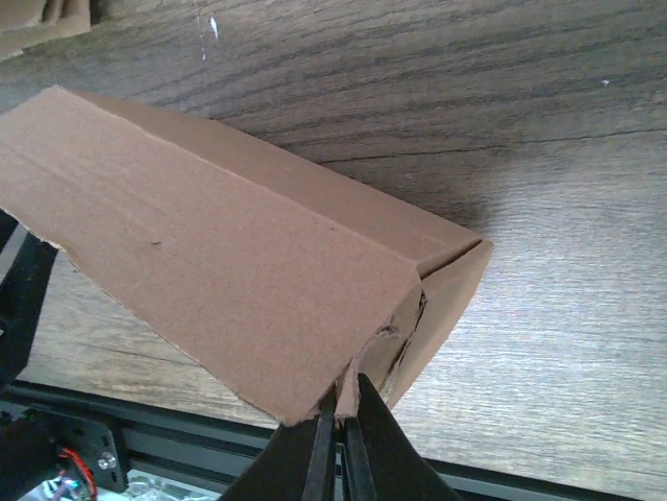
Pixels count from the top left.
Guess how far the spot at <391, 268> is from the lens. ~89 millimeters
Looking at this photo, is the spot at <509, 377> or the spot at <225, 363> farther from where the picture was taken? the spot at <509, 377>
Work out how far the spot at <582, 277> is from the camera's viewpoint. ~188 millimeters
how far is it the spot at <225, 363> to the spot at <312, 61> ~184 millimeters
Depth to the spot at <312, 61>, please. ~217 millimeters
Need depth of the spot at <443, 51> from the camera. ~191 millimeters
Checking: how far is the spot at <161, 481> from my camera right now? ~345 millimeters
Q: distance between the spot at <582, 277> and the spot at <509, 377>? ~63 millimeters
